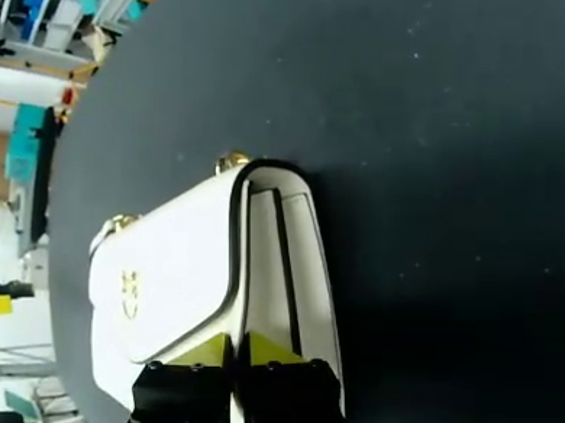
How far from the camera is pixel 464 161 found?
113 mm

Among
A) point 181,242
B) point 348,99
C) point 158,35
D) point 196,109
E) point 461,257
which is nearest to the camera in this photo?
point 461,257

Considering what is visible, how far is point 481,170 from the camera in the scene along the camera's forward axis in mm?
107

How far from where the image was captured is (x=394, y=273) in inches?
5.02

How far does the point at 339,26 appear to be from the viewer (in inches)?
6.16

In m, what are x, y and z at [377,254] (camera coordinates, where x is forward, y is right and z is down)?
(0.134, 0.043, 0.019)

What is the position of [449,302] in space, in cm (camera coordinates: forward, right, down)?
(11.0, 7.0, 3.6)

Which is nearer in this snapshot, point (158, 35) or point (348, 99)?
point (348, 99)

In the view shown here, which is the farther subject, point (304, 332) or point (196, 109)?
point (196, 109)

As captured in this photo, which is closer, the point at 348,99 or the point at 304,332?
the point at 304,332

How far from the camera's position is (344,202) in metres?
0.148

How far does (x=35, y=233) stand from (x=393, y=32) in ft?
4.868

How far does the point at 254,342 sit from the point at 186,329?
0.125ft

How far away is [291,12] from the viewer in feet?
0.594

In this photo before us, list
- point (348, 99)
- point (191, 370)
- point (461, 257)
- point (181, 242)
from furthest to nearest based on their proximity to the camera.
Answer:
point (348, 99) → point (181, 242) → point (461, 257) → point (191, 370)

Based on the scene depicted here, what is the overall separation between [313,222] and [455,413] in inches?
4.44

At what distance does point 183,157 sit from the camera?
24.1 cm

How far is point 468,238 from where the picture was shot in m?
0.109

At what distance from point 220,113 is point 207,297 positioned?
0.487ft

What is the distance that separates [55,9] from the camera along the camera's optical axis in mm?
2151

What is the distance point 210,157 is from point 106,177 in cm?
23.3

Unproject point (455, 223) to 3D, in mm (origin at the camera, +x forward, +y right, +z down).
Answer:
(113, 72, 5)

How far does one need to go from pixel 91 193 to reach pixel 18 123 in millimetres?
1247
